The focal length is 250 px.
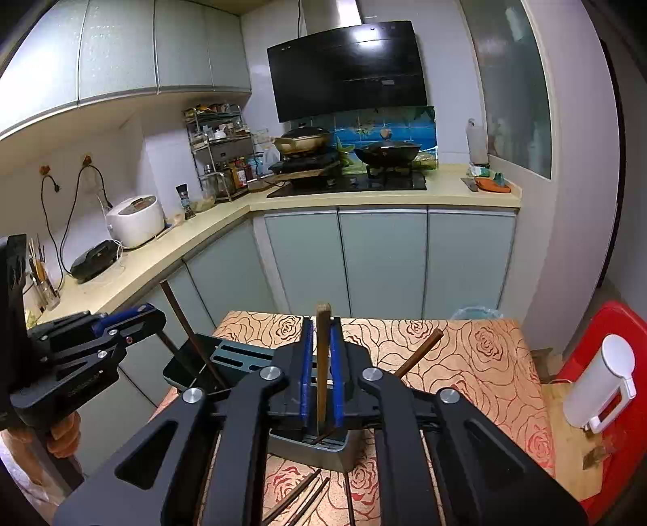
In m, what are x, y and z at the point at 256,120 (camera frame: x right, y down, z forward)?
(-0.440, -0.979, 1.436)

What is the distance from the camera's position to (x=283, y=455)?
253 millimetres

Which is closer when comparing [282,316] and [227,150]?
[282,316]

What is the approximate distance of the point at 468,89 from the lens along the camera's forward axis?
934 millimetres

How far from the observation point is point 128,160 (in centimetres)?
97.0

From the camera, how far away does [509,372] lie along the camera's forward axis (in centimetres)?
29.9

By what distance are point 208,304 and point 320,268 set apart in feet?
1.788

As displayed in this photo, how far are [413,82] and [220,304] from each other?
1425mm

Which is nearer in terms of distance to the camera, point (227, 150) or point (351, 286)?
point (351, 286)

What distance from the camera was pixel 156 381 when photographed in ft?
2.169

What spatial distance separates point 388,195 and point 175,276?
845mm

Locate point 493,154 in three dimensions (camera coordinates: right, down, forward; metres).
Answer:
(0.896, -0.576, 0.970)

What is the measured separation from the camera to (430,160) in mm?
1247

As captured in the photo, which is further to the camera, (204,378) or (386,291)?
(386,291)

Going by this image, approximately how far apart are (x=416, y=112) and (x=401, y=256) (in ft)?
2.766

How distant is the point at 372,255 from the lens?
3.489ft

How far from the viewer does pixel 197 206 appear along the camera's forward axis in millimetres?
1189
